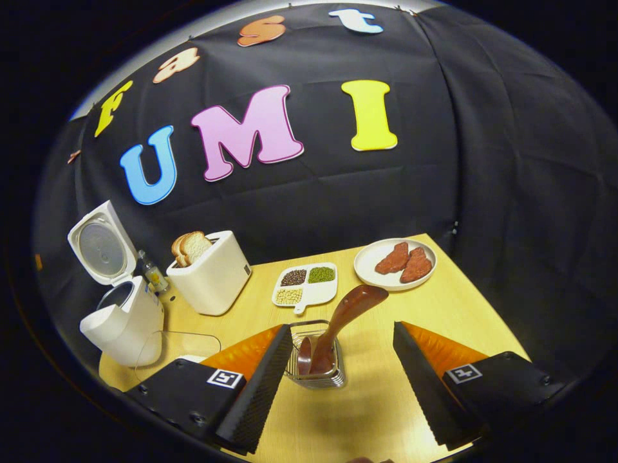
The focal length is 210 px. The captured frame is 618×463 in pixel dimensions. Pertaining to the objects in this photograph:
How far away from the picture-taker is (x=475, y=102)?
424 mm

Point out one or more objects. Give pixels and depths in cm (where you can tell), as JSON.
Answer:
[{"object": "clear holder", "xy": [315, 360]}, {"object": "long brown wooden spoon", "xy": [345, 315]}, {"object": "yellow table", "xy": [461, 308], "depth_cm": 27.3}]

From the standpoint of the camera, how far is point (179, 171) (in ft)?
1.996

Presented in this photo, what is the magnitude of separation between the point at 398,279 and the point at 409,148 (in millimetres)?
521

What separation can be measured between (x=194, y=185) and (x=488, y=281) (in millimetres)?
1205

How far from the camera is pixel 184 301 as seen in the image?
0.549 meters

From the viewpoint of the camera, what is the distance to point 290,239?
28.81 inches

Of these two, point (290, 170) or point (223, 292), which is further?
point (290, 170)

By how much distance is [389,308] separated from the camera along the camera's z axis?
34.5cm

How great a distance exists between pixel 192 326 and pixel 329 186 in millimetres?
632

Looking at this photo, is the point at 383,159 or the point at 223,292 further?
the point at 383,159

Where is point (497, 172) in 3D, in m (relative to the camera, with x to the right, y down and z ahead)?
(0.641, -0.248, 0.462)

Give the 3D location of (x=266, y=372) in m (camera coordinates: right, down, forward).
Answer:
(-0.025, 0.080, 0.080)

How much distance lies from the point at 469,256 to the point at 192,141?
1.210m

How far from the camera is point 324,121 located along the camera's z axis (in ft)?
1.884

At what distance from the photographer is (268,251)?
0.747m

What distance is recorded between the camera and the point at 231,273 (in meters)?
0.518

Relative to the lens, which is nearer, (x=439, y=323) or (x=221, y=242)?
(x=439, y=323)
